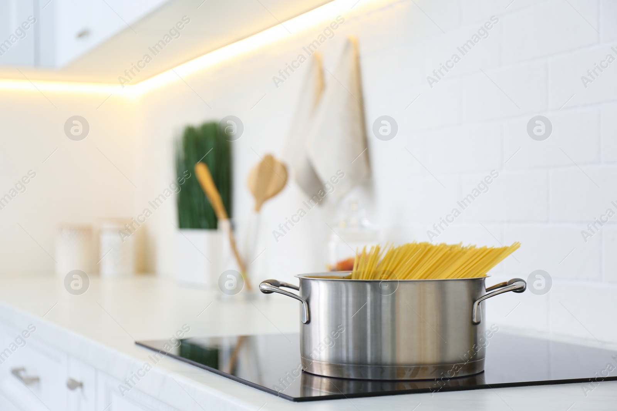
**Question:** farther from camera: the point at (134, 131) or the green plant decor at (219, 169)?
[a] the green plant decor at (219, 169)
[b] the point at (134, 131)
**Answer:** [b] the point at (134, 131)

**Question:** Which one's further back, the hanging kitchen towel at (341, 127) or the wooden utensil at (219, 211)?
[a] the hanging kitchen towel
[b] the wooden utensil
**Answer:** [b] the wooden utensil

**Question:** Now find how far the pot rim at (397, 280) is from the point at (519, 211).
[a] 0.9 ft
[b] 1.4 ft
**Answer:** [b] 1.4 ft

